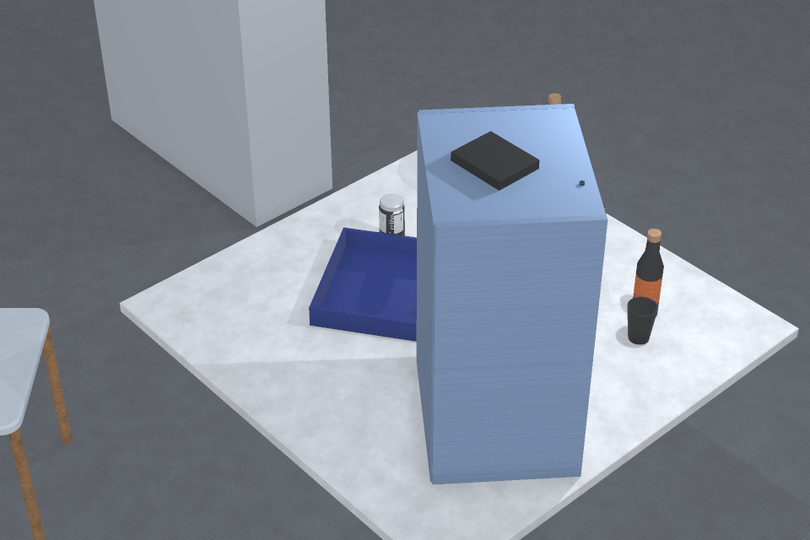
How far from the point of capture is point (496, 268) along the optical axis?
2.671 m

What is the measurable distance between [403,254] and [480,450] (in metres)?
0.761

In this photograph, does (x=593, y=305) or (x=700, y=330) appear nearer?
(x=593, y=305)

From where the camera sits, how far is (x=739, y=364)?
10.803 ft

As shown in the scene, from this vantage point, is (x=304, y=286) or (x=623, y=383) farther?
(x=304, y=286)

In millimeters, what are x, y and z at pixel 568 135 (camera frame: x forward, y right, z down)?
(2826, 310, -256)

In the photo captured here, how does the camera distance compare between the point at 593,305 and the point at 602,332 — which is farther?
the point at 602,332

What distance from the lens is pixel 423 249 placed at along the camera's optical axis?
9.542 ft

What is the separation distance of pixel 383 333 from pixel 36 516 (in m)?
1.049

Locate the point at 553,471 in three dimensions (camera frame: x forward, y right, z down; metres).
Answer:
(3.016, 0.300, 0.408)

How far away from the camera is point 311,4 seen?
4.524m

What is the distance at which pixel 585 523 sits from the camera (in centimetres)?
385.7

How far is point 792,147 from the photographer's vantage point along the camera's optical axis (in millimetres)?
5192

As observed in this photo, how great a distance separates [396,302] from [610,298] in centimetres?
50.0

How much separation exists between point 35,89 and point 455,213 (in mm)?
3260

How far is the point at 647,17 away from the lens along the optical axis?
590.0 centimetres

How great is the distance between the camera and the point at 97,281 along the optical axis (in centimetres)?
462.8
